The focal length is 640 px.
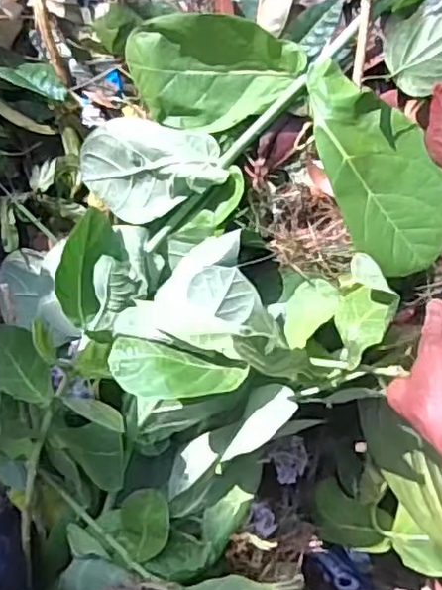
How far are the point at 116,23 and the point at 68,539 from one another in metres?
0.57

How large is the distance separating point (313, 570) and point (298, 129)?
598 millimetres

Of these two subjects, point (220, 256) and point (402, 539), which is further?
point (402, 539)

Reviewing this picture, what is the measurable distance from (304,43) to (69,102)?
0.28 meters

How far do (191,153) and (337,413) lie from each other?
1.104ft

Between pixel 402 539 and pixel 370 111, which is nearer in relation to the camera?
pixel 370 111

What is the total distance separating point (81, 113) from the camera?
0.71 metres

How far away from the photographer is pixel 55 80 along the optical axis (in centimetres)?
73.6

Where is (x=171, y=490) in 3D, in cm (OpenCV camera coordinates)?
(-5.4, 21.0, 71.3)

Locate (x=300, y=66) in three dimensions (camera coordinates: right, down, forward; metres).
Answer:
(0.078, -0.224, 0.610)

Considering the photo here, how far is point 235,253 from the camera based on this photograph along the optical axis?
0.64m

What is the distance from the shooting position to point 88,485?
713mm

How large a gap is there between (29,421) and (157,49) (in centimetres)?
43.3

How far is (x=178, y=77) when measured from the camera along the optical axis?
0.64 meters

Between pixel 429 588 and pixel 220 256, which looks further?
pixel 429 588

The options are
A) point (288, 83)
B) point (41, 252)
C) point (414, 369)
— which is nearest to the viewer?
point (414, 369)

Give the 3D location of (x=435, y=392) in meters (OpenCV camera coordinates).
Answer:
(0.172, 0.076, 0.529)

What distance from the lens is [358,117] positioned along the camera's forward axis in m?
0.59

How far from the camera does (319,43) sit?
621 millimetres

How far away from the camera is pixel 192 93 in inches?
25.33

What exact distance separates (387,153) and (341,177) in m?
0.05

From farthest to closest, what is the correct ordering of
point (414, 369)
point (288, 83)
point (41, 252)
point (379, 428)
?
point (41, 252) → point (379, 428) → point (288, 83) → point (414, 369)

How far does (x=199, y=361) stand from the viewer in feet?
1.98
